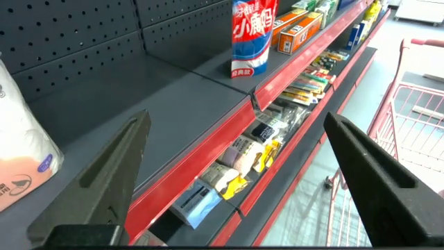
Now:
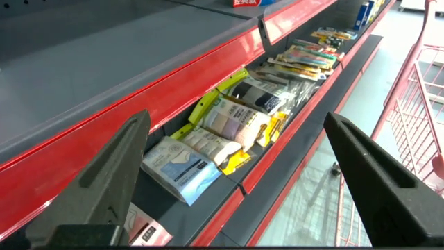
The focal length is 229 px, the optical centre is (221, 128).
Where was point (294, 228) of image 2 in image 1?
[288, 239]
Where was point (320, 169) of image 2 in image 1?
[313, 183]
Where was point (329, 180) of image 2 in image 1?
[322, 193]
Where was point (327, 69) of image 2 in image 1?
[319, 93]
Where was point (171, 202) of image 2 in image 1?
[178, 225]
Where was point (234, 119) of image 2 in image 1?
[233, 147]
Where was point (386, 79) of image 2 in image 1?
[378, 92]
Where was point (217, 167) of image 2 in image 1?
[218, 193]
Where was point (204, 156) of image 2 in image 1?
[206, 183]
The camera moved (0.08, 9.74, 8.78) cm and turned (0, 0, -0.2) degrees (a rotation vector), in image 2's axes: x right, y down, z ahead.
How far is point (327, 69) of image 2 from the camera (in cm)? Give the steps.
Same point in image 1: (319, 93)
Lens distortion: small
With the camera's turn undone = (319, 93) rotated by (0, 0, 0.2) degrees = (319, 93)
Disparity in y = 93 - 69 = 24 px
Pixels from centre = 93 - 128 = -35 px
Depth = (focal length × move down - pixels from centre × move ahead) / disparity = (229 × 9.74 - (-35) × 8.78) / 24 = (2230.46 - (-307.3)) / 24 = 2537.76 / 24 = 105.7 cm
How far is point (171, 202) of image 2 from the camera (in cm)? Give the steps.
Same point in image 1: (178, 225)
Lens distortion: small
With the camera's turn undone = (178, 225) rotated by (0, 0, 0.2) degrees = (178, 225)
Disparity in y = 225 - 202 = 23 px
Pixels from centre = 225 - 128 = 97 px
Depth = (focal length × move down - pixels from centre × move ahead) / disparity = (229 × 9.74 - 97 × 8.78) / 23 = (2230.46 - 851.66) / 23 = 1378.8 / 23 = 59.9 cm
